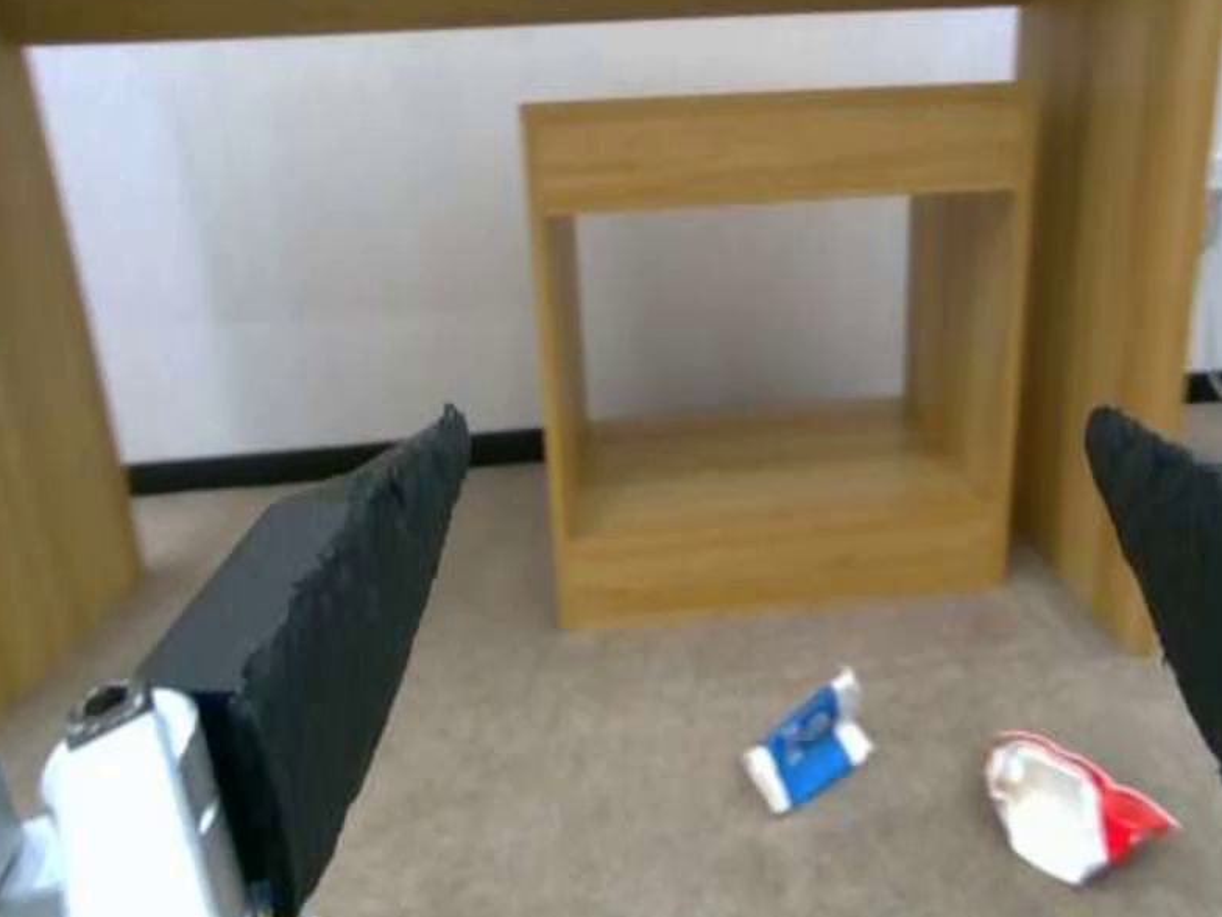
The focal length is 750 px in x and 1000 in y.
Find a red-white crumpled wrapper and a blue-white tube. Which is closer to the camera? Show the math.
Red-white crumpled wrapper: at (1070, 808), depth ≈ 61.9 cm
Blue-white tube: at (811, 743), depth ≈ 71.2 cm
Compare the depths: 61.9 < 71.2
Answer: red-white crumpled wrapper
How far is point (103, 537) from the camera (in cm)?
101.5
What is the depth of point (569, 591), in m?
0.925
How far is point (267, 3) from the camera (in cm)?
92.8
